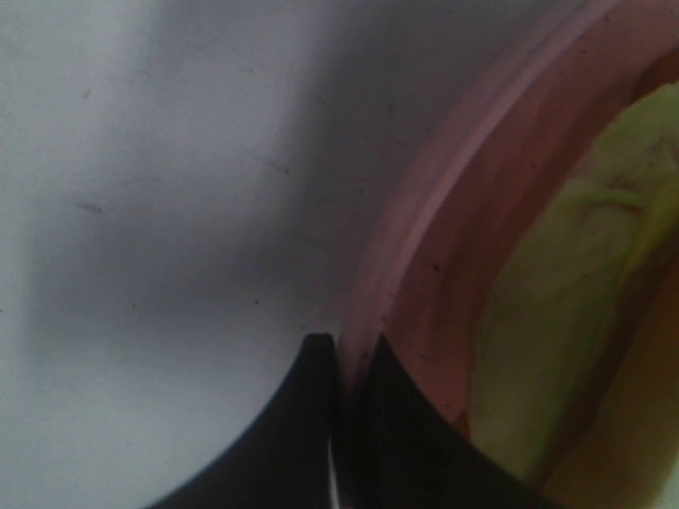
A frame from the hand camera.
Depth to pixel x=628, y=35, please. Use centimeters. Around 11.8 cm.
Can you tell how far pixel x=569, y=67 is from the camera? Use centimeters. Around 11.9 cm.
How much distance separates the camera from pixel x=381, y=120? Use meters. Around 0.133 m.
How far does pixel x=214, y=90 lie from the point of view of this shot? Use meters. Around 0.121 m.
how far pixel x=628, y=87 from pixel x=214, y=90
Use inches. Around 3.7 in.
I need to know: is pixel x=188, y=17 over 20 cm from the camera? No.
